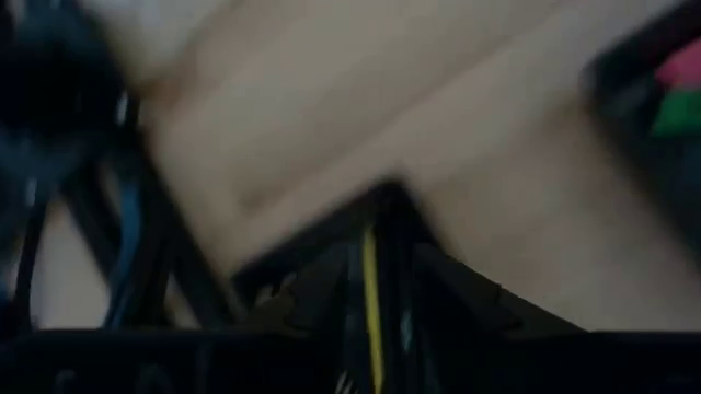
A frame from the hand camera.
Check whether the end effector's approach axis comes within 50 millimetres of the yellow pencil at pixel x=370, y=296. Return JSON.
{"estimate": false}
